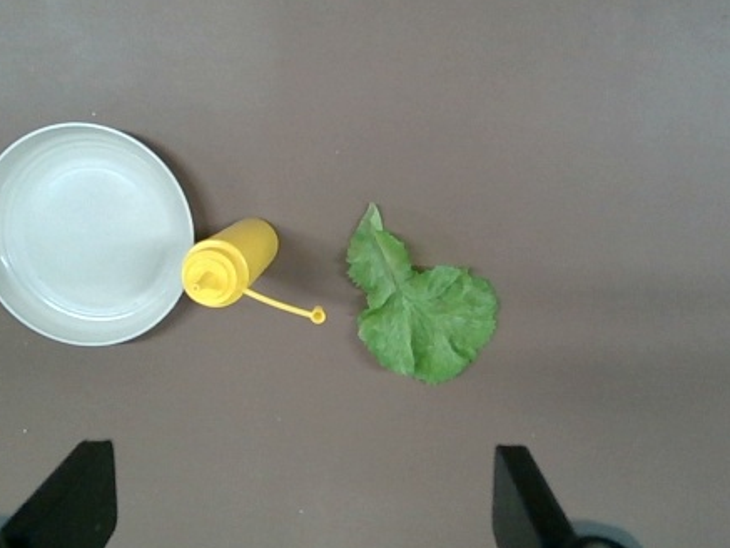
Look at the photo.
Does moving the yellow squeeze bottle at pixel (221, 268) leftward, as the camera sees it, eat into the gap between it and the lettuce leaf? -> no
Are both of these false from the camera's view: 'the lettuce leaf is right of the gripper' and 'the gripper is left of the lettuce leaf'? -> no
